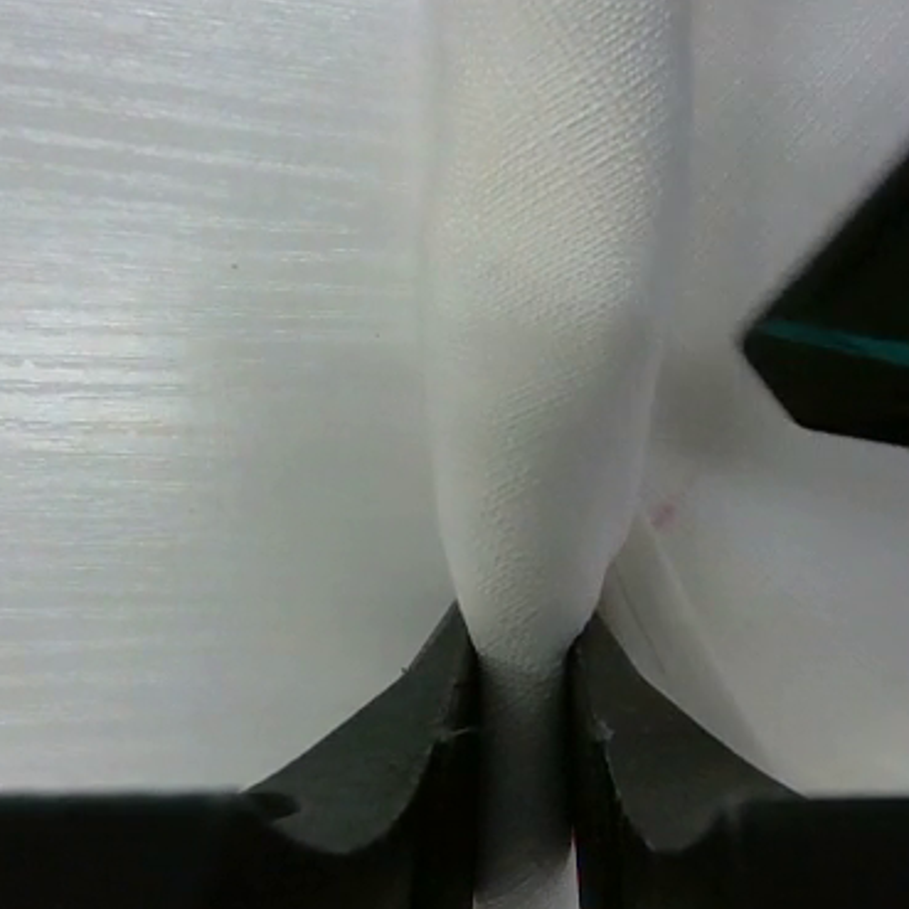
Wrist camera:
how far till the fingertips are even with the narrow roll at pixel (550, 257)
About 1.8 cm.

